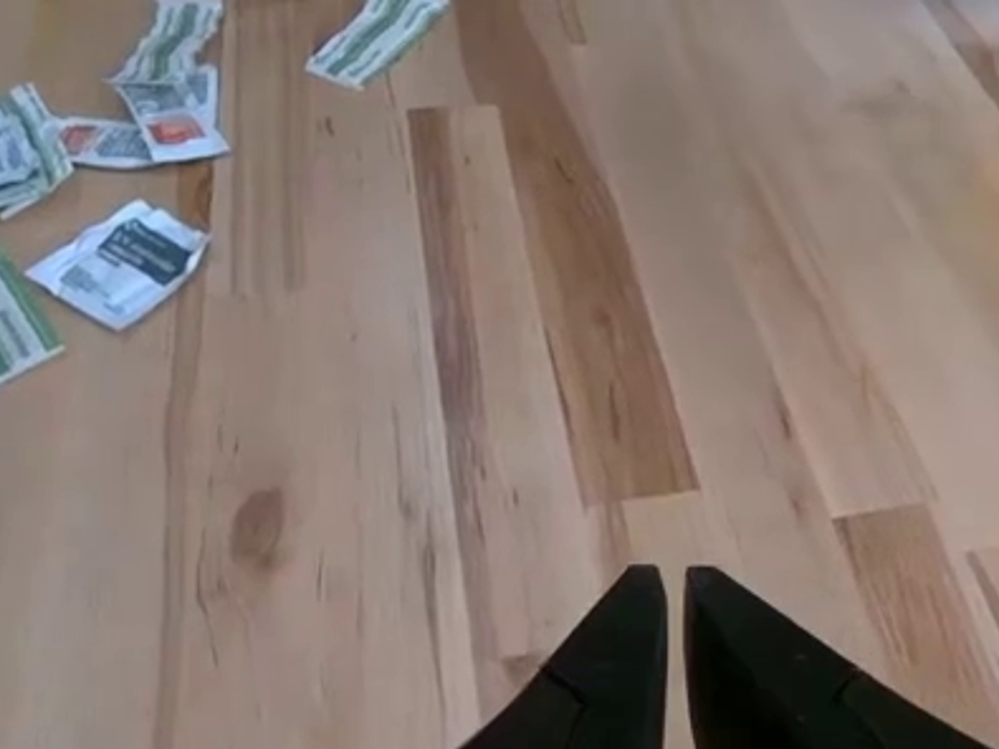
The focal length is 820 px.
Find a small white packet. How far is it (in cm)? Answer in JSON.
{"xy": [115, 274], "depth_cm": 32.3}
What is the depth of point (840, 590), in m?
0.279
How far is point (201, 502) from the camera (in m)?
0.277
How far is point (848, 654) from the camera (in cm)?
26.7
